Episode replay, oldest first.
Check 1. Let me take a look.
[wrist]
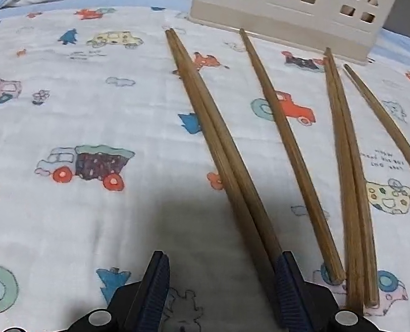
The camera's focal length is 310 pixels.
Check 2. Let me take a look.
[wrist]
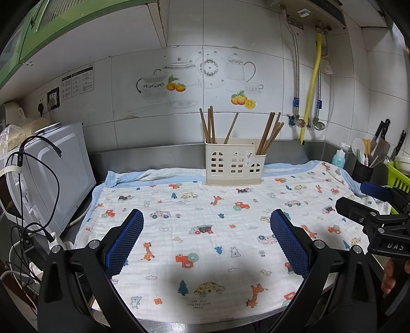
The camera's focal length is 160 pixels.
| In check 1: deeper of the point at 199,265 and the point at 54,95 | the point at 54,95 |
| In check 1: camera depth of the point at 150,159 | 6.4 inches |
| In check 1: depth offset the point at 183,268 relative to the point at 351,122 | -2.9 inches |
